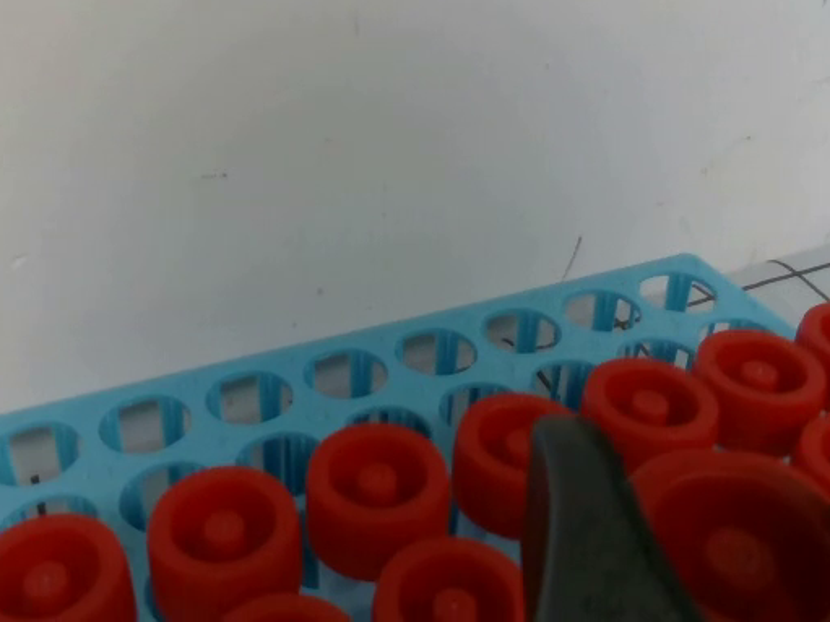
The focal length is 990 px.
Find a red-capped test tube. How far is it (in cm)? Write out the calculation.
Pixel: (223, 533)
Endpoints: (148, 552), (299, 535)
Apparent span = √((299 - 148)² + (552 - 535)²) = 152 px
Actual span ≈ 2.9 cm
Distance = focal length × actual span / apparent span = 990 × 2.9 / 152 = 18.9 cm
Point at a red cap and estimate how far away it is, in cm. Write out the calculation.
Pixel: (379, 484)
Endpoints: (307, 501), (449, 501)
Apparent span = 449 - 307 = 142 px
Actual span ≈ 2.9 cm
Distance = focal length × actual span / apparent span = 990 × 2.9 / 142 = 20.2 cm
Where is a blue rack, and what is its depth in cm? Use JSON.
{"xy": [101, 452], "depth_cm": 29.1}
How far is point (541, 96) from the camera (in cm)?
37.0
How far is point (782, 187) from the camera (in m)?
0.460
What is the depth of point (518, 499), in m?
0.203
